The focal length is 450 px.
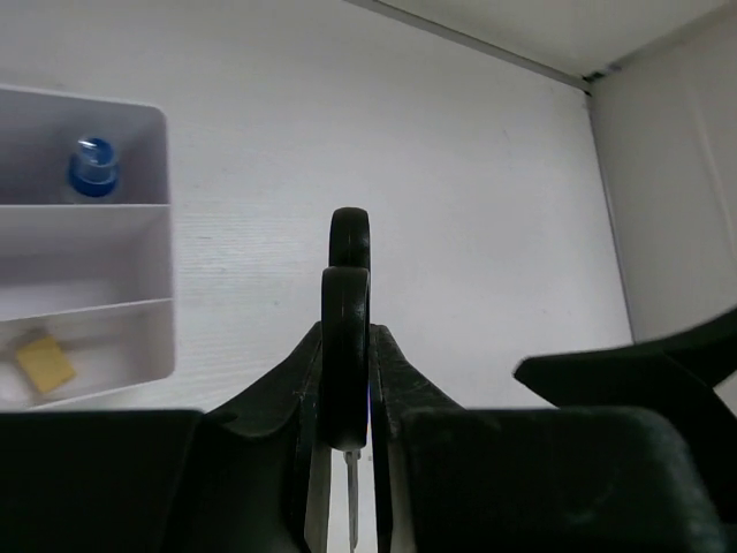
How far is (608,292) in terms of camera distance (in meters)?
0.752

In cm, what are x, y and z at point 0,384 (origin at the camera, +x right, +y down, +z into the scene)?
(-23.1, 6.3, 27.7)

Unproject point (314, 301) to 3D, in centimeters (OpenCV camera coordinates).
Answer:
(-5.3, 1.7, 42.1)

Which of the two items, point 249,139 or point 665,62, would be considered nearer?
point 249,139

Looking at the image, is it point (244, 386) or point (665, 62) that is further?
point (665, 62)

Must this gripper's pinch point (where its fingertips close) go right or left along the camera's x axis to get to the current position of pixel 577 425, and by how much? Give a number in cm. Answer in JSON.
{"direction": "right", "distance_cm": 2.1}

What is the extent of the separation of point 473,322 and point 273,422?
0.496 metres

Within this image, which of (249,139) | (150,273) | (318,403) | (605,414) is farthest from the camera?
(249,139)

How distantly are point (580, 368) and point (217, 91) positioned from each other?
1.198 ft

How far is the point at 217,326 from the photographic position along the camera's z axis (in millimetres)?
365

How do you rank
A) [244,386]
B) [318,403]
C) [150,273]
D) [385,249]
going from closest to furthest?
1. [318,403]
2. [150,273]
3. [244,386]
4. [385,249]

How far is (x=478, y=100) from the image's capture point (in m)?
0.619

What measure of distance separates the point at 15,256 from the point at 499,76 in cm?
62.8

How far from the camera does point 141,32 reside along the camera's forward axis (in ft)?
1.195

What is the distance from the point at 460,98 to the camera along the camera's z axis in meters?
0.597

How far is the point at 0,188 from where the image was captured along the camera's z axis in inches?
10.52

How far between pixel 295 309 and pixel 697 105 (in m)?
0.782

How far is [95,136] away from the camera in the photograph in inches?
9.39

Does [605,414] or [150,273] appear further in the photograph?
[150,273]

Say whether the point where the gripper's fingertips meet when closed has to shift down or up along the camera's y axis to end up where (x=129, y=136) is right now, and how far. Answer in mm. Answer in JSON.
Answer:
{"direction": "up", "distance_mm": 96}

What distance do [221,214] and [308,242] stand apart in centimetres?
8.3

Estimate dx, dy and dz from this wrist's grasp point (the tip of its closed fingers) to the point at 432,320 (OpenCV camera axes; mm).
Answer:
(74, 26, 356)

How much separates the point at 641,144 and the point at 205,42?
77.4 centimetres

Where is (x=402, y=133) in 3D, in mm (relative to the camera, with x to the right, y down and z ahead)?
(36, -174, 522)

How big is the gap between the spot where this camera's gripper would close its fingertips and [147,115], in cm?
17.5

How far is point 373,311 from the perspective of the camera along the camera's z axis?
459 mm

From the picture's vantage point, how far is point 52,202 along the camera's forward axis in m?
0.299
